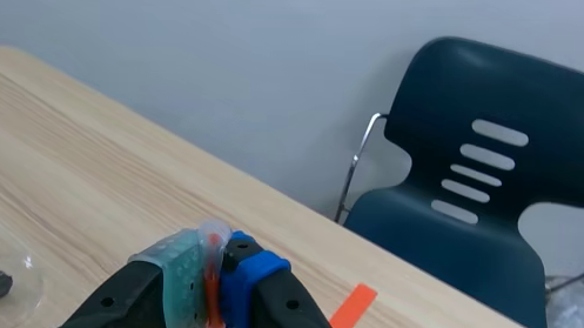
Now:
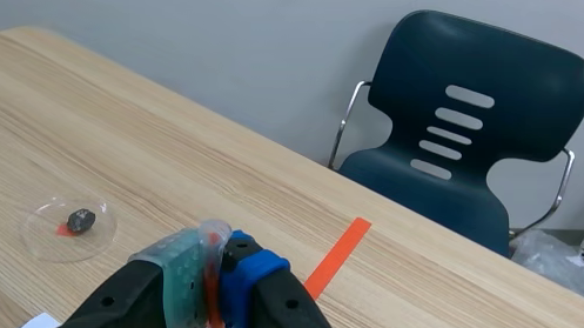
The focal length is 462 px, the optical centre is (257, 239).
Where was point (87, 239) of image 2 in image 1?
[0, 309]
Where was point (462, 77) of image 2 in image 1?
[491, 110]
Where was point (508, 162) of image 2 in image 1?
[544, 207]
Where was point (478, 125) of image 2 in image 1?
[510, 165]
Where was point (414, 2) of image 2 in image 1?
[437, 29]
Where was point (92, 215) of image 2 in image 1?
[7, 279]
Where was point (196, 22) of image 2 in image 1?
[196, 47]
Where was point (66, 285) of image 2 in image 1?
out of view
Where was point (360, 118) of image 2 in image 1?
[375, 153]
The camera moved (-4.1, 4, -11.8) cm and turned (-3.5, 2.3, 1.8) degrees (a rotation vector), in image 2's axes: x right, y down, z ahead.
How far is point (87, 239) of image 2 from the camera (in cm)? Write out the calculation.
Match in image 1: (0, 309)
Lens distortion: small
Corrected for the turn = (0, 309) rotated by (3.5, -2.3, -1.8) degrees = (-21, 290)
Shift in x = -21 - 87 = -108 px
Pixels from centre = -21 - 257 = -278 px
Depth = (focal length * move right - pixels from centre * move ahead) / shift = (462 * (-4.1) - (-278) * (-11.8)) / (-108) = (-1894.2 - 3280.4) / (-108) = -5174.6 / (-108) = 47.9 cm
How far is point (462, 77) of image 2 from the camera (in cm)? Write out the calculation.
Match in image 1: (491, 110)
Lens distortion: small
Corrected for the turn = (491, 110) rotated by (3.5, -2.3, -1.8) degrees = (468, 75)
Shift in x = 468 - 462 = 6 px, too small to triangulate
Estimated depth: about 100.2 cm
